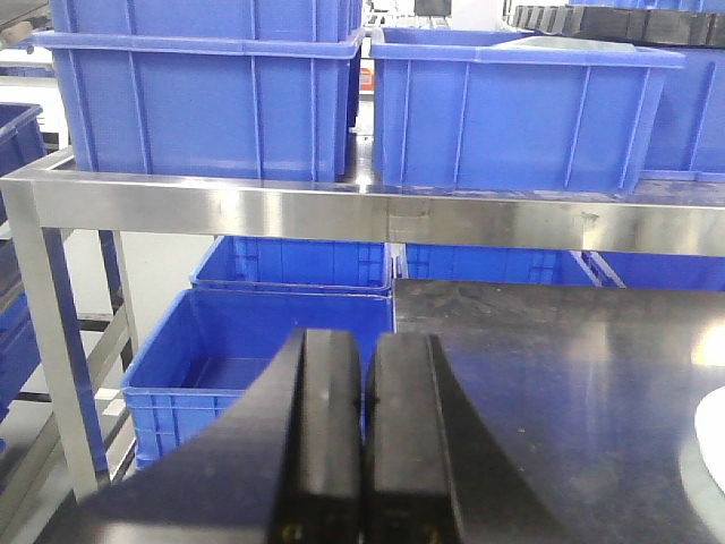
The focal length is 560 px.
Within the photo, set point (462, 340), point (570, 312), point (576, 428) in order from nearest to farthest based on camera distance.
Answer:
1. point (576, 428)
2. point (462, 340)
3. point (570, 312)

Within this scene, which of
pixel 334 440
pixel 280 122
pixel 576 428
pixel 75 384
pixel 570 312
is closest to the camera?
pixel 334 440

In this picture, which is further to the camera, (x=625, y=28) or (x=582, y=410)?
(x=625, y=28)

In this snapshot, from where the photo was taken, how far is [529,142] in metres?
0.67

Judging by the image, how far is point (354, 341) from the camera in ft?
0.38

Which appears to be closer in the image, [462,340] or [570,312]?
[462,340]

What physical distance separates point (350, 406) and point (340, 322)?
3.474 ft

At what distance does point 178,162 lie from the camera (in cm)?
67.0

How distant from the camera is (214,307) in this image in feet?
3.72

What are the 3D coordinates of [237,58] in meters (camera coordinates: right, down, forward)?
(-0.124, -0.206, 0.618)

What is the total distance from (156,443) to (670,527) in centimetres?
72.7

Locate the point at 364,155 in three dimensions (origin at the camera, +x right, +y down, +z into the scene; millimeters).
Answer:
(20, -129, 798)

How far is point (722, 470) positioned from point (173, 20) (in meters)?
0.63

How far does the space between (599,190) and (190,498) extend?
0.70 meters

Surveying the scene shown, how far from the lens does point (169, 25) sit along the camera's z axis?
0.61 metres

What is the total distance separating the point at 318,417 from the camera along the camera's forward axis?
0.09 metres

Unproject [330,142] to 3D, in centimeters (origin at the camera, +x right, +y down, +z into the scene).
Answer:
(-2.4, -12.3, 65.8)

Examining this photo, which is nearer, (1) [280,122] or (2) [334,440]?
(2) [334,440]

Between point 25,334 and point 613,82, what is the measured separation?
1.28 metres

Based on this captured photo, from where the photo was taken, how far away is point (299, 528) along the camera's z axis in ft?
0.26

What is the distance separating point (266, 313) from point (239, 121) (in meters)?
0.56

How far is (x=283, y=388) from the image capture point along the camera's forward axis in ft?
0.31

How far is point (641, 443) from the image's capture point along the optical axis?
42.3 centimetres
